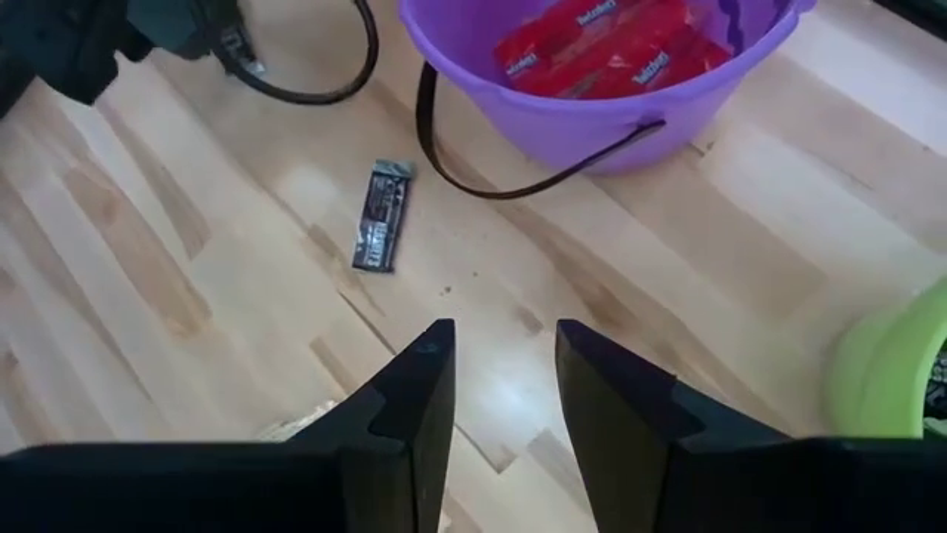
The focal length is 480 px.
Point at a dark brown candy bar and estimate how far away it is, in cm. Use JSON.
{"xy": [392, 172], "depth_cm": 34.1}
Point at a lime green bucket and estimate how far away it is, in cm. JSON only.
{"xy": [890, 348], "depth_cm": 17.6}
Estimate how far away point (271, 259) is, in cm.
36.9
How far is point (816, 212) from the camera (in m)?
0.27
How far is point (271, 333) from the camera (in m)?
0.36
